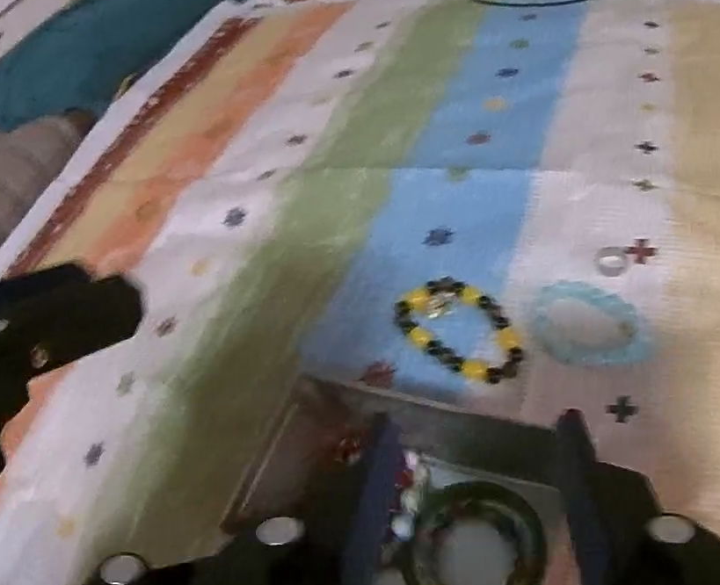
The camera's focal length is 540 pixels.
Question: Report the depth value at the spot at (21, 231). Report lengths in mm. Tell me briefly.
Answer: Seen from the camera, the spot at (21, 231) lies at a depth of 620 mm.

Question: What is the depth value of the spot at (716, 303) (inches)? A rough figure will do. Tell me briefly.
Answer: The spot at (716, 303) is at a depth of 11 in.

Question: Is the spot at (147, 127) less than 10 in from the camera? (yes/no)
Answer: no

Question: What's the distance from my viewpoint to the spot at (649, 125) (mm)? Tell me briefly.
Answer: From the viewpoint of this photo, the spot at (649, 125) is 386 mm away.

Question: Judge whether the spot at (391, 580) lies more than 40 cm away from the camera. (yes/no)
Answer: no

